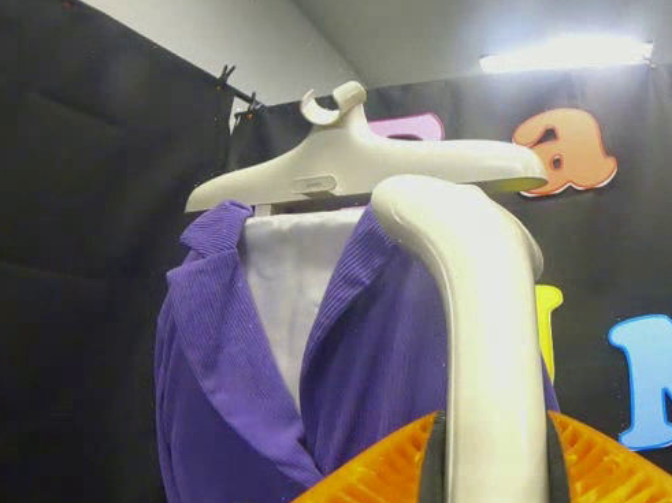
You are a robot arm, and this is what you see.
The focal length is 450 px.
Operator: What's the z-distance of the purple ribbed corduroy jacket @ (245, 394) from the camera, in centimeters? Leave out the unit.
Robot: 33.4
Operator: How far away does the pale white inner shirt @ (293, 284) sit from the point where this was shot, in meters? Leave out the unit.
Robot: 0.382
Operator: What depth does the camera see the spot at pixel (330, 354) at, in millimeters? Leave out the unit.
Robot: 327
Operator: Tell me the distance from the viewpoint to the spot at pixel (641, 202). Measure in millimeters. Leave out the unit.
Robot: 725
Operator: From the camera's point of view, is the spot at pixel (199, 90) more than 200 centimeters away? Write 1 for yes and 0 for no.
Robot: 0
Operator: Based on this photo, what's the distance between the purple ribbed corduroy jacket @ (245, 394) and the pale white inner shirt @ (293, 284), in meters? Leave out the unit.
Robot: 0.113
